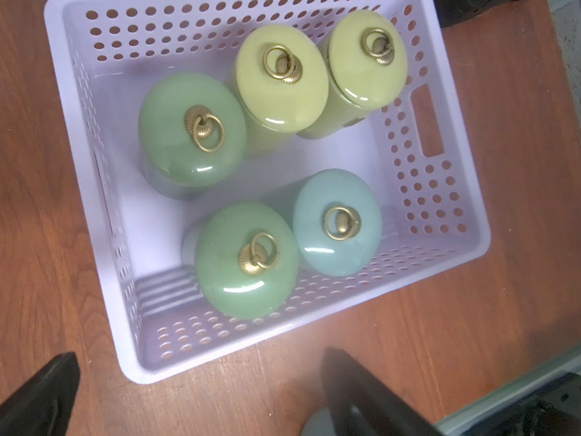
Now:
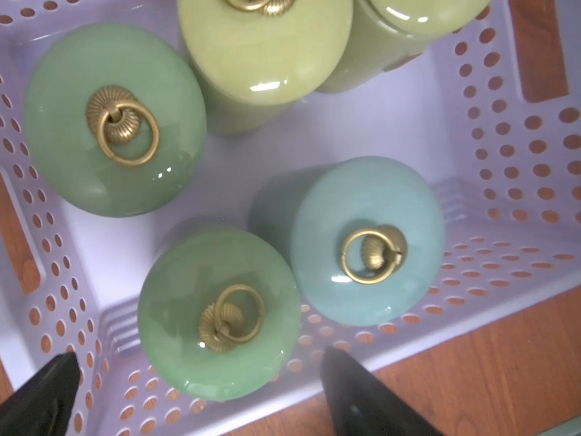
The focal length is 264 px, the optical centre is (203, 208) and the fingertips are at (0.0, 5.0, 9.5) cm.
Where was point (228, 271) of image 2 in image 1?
[257, 224]
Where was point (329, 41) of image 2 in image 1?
[315, 102]
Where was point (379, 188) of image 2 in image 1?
[345, 185]
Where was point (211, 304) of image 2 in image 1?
[248, 243]
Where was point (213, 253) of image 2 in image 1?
[248, 214]
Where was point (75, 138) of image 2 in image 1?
[176, 131]
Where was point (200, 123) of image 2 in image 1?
[243, 136]
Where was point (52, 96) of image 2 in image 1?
[164, 106]
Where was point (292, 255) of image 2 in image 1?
[293, 222]
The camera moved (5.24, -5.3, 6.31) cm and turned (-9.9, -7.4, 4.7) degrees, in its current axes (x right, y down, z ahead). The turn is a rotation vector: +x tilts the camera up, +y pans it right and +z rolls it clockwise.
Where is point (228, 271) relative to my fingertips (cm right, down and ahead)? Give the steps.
Same point in image 1: (257, 224)
Lens distortion: small
With the camera's turn undone = (257, 224) rotated by (9.9, 7.4, -4.7) degrees = (293, 172)
Disparity in y = 172 - 271 = -99 px
Pixels from centre = 172 - 208 = -36 px
Depth = (focal length * move down - pixels from centre * move ahead) / disparity = (264 * (-5.3) - (-36) * 6.31) / (-99) = (-1399.2 - (-227.16)) / (-99) = -1172.04 / (-99) = 11.8 cm
Right of the camera = (x - centre x) * depth / focal length = (228 - 203) * 11.8 / 264 = 1.1 cm
Down from the camera = (y - centre y) * depth / focal length = (271 - 208) * 11.8 / 264 = 2.8 cm
Offset = (right, down, depth) - fingertips = (1.1, 2.8, 11.8) - (0.0, 5.0, 9.5) = (1.1, -2.2, 2.3) cm
If I closed now, would that point be between the fingertips? no
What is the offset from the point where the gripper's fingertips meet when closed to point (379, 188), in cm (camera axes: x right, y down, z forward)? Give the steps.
Same point in image 1: (345, 185)
Lens distortion: small
With the camera's turn undone = (345, 185) rotated by (9.9, 7.4, -4.7) degrees = (394, 119)
Disparity in y = 119 - 188 = -69 px
Pixels from centre = 119 - 208 = -89 px
Depth = (focal length * move down - pixels from centre * move ahead) / disparity = (264 * (-5.3) - (-89) * 6.31) / (-69) = (-1399.2 - (-561.59)) / (-69) = -837.61 / (-69) = 12.1 cm
Right of the camera = (x - centre x) * depth / focal length = (379 - 203) * 12.1 / 264 = 8.1 cm
Down from the camera = (y - centre y) * depth / focal length = (188 - 208) * 12.1 / 264 = -0.9 cm
Offset = (right, down, depth) - fingertips = (8.1, -0.9, 12.1) - (0.0, 5.0, 9.5) = (8.1, -5.9, 2.6) cm
If I closed now, would that point be between the fingertips? no
